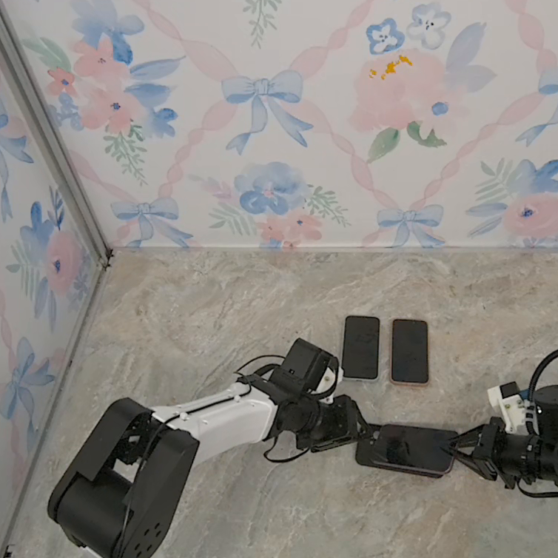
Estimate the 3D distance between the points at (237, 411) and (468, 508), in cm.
47.0
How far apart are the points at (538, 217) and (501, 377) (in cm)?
39.2
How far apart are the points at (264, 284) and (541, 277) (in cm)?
59.9
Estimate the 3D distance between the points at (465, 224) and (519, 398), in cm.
50.7
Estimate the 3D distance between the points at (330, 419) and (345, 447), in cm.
13.0
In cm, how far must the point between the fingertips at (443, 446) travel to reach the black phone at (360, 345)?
28.9
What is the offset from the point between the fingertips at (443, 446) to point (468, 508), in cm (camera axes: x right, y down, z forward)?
4.7, 10.7, 3.4
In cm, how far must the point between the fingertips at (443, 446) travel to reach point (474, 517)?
13.3
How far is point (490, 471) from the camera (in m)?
0.77
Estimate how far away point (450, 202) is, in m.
1.17
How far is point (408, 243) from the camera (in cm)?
126.2
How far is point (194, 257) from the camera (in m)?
1.23
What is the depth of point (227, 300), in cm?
115.0
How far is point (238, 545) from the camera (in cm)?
84.5
